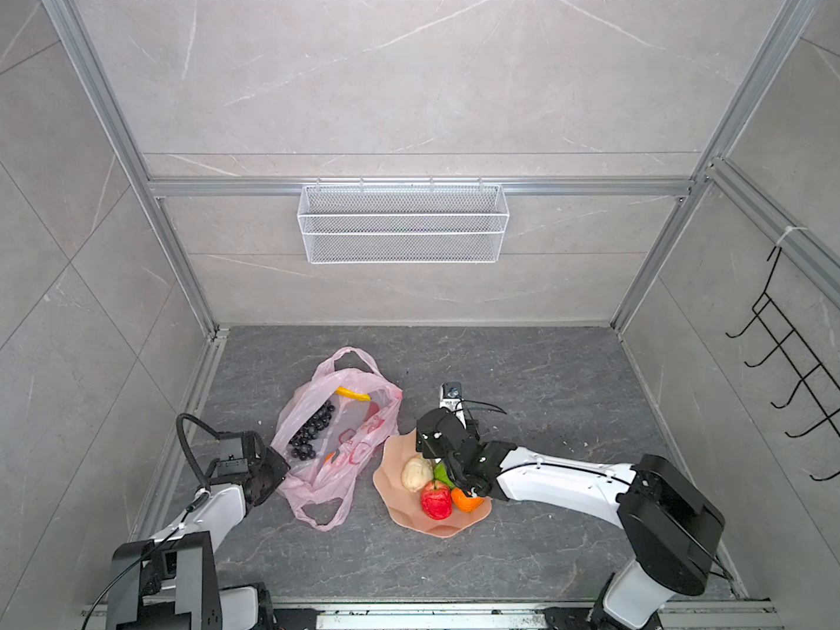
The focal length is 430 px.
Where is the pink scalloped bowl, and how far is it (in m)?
(404, 505), 0.874 m
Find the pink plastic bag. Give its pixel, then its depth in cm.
(337, 419), 103.6 cm
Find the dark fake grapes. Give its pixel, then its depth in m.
(302, 443), 0.961 m
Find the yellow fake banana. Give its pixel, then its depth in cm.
(366, 396), 104.8 cm
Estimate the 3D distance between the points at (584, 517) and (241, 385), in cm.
85.6
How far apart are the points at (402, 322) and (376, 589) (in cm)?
70.9
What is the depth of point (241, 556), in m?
0.835
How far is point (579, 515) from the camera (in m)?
0.889
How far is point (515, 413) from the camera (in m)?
1.046
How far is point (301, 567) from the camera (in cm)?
82.5
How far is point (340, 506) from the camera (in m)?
0.861
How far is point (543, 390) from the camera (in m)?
1.091
